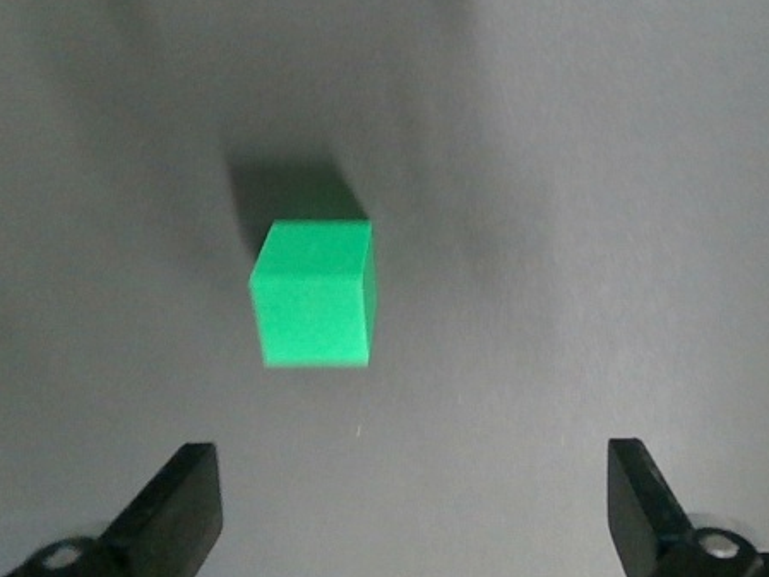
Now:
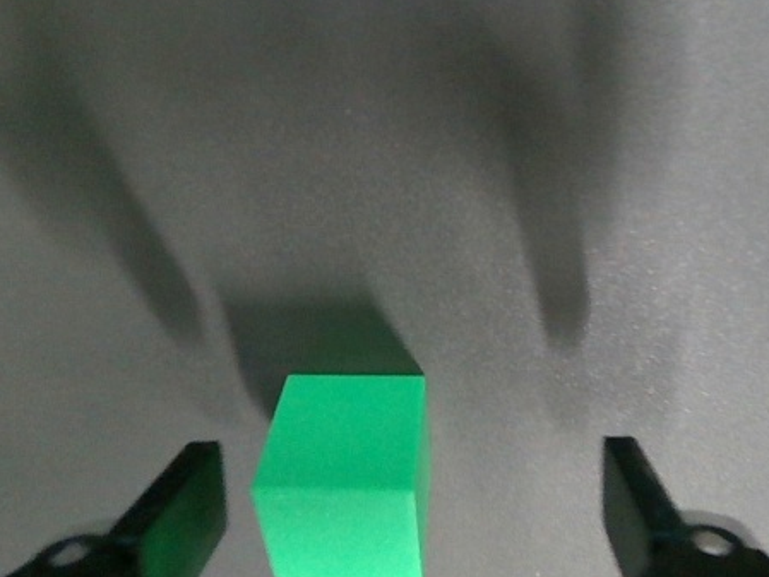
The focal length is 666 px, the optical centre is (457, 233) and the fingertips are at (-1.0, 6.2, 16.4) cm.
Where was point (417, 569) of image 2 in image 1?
[364, 348]
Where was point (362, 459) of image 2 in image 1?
[326, 262]
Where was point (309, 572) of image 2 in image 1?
[288, 351]
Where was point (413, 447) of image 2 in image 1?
[362, 257]
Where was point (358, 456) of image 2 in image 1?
[323, 260]
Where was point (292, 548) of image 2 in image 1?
[276, 330]
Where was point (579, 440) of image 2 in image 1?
[485, 280]
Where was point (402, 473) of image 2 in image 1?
[353, 266]
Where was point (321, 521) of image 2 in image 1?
[297, 305]
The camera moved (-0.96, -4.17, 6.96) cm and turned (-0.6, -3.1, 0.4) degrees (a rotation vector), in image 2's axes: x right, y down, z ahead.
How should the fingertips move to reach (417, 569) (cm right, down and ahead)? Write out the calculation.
In image 1: (364, 348)
Lens distortion: small
Without the rotation = (364, 348) rotated by (0.6, 3.1, -0.4) degrees = (401, 341)
Parallax in y = 341 - 569 = -228 px
Pixels from centre = 341 - 233 = 108 px
Depth = (focal length * move down - pixels from centre * move ahead) / parallax = (666 * (-4.17) - 108 * 6.96) / (-228) = (-2777.22 - 751.68) / (-228) = -3528.9 / (-228) = 15.5 cm
Right of the camera = (x - centre x) * depth / focal length = (417 - 457) * 15.5 / 666 = -0.9 cm
Down from the camera = (y - centre y) * depth / focal length = (569 - 233) * 15.5 / 666 = 7.8 cm
From the fingertips = (right, down, depth) - fingertips = (-0.9, 7.8, 15.5) - (-1.0, 6.2, 16.4) = (0.1, 1.6, -0.9) cm
Between the fingers? maybe
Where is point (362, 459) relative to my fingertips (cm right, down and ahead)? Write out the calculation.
In image 1: (326, 262)
Lens distortion: small
Without the rotation = (326, 262) rotated by (0.6, 3.1, -0.4) degrees = (363, 256)
Parallax in y = 256 - 459 = -203 px
Pixels from centre = 256 - 233 = 23 px
Depth = (focal length * move down - pixels from centre * move ahead) / parallax = (666 * (-4.17) - 23 * 6.96) / (-203) = (-2777.22 - 160.08) / (-203) = -2937.3 / (-203) = 14.5 cm
Right of the camera = (x - centre x) * depth / focal length = (362 - 457) * 14.5 / 666 = -2.1 cm
Down from the camera = (y - centre y) * depth / focal length = (459 - 233) * 14.5 / 666 = 4.9 cm
From the fingertips = (right, down, depth) - fingertips = (-2.1, 4.9, 14.5) - (-1.0, 6.2, 16.4) = (-1.1, -1.3, -1.9) cm
Between the fingers? maybe
